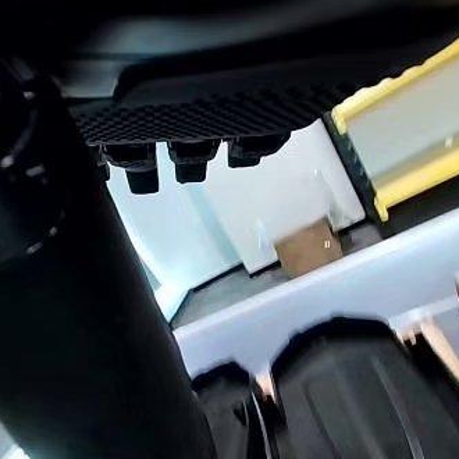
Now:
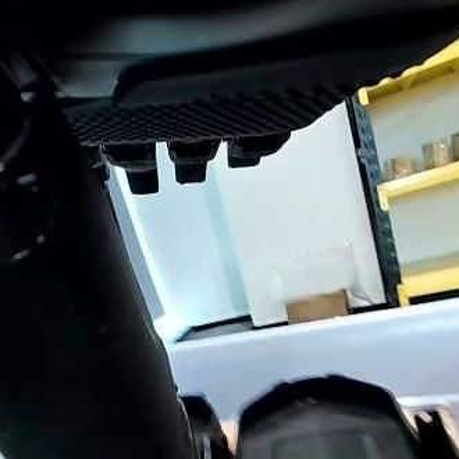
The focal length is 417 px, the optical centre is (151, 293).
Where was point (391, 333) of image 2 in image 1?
[375, 267]
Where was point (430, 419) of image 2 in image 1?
[417, 336]
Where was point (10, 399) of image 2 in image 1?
on the gripper
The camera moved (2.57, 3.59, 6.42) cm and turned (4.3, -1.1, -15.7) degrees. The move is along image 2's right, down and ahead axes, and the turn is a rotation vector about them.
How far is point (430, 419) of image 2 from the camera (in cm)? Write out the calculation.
Match in image 1: (417, 336)
Lens distortion: small
Without the rotation = (417, 336) rotated by (-4.3, 1.1, 15.7) degrees = (406, 442)
Disparity in x = 406 − 430 = -24 px
Pixels from centre = 406 − 151 = 255 px
Depth = (focal length × move right − pixels from centre × move ahead) ÷ disparity = (417 × 2.57 − 255 × 6.42) ÷ (-24) = (1071.69 − 1637.1) ÷ (-24) = -565.41 ÷ (-24) = 23.6 cm
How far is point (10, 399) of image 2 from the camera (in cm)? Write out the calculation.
Match in image 1: it moves with the camera, so can't triangulate
Estimated depth ≈ 6.9 cm
